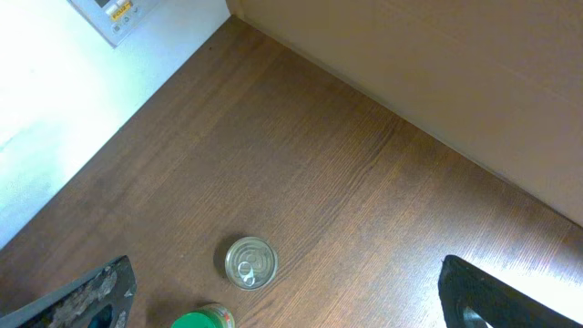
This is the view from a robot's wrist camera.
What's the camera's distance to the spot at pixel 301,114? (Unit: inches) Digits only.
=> 21.1
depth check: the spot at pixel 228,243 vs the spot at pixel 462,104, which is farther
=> spot at pixel 228,243
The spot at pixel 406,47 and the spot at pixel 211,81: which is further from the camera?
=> spot at pixel 211,81
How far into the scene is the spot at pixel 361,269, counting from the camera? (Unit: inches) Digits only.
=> 17.7
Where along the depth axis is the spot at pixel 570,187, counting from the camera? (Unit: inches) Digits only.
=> 15.6
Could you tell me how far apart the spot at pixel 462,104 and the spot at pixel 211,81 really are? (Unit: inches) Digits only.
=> 17.0
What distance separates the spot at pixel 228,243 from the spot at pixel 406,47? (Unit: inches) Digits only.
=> 15.4
